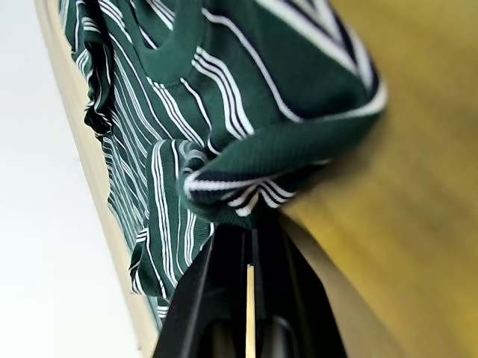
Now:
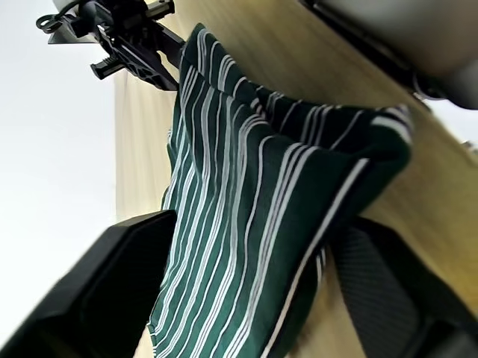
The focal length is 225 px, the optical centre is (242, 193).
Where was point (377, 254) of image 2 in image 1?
on the gripper
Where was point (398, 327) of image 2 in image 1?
on the gripper
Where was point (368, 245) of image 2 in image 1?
on the gripper
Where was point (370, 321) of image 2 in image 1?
on the gripper
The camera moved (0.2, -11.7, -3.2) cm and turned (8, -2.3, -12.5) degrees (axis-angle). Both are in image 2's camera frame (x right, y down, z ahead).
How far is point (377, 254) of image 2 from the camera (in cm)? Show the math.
Same point in image 1: it moves with the camera, so can't triangulate
Depth ≈ 6.3 cm
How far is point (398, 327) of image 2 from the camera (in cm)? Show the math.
Same point in image 1: it moves with the camera, so can't triangulate
Depth ≈ 5.5 cm
